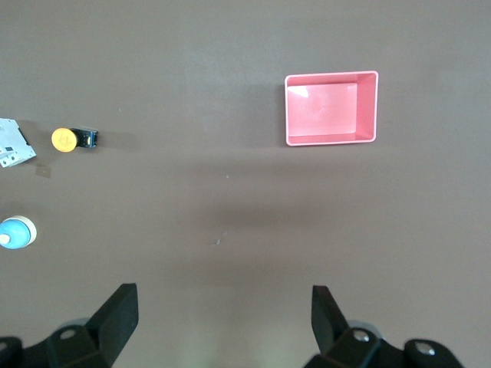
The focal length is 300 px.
For the TCP to aim directly at the yellow button at (64, 138), the required in-plane correction is 282 mm to the left and 98 mm up.
To center on the pink box at (331, 106), the arm must translate right.
The pink box at (331, 106) lies ahead of the gripper tips, along the gripper axis, by 387 mm.
The forward distance from the fingertips along the tool axis to the yellow button at (64, 138) is 328 mm.
Looking through the wrist camera, the vertical separation between the gripper's forward line and the pink box at (331, 106) is 156 mm up.
